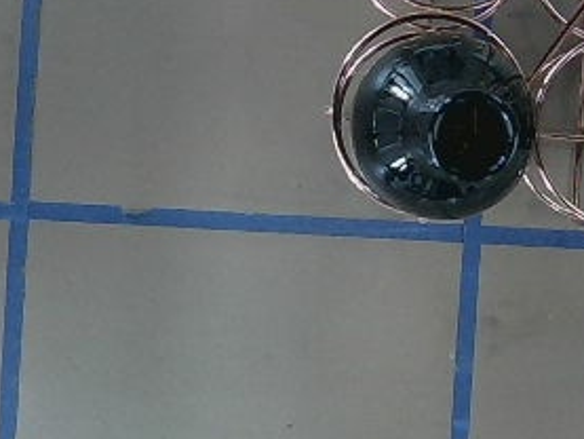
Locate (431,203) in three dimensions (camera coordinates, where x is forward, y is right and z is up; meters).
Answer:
(0.361, 0.052, 0.006)

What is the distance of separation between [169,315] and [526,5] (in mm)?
255

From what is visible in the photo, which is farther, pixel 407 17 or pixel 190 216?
pixel 190 216

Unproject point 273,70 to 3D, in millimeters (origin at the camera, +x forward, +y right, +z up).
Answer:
(526, -10, 80)

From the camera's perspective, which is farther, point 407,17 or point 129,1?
point 129,1

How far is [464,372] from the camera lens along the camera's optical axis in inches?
20.65

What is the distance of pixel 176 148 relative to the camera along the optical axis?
0.533m

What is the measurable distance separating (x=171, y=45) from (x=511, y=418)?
27.2 centimetres

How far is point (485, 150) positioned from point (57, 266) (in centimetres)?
33.1

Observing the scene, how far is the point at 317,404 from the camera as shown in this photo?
1.748ft

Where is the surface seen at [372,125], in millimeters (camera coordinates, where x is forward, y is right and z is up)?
(370, 31, 36)

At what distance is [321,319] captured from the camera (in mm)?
530

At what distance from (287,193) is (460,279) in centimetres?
10.4

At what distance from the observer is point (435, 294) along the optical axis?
0.524m

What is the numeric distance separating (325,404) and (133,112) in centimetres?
18.8

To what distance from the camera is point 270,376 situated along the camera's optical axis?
53.4cm

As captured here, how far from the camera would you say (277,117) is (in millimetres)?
527

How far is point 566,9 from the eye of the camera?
0.510 metres

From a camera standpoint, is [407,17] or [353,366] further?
[353,366]

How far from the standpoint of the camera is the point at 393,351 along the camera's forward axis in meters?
0.528

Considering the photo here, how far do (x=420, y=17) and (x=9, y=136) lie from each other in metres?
0.229
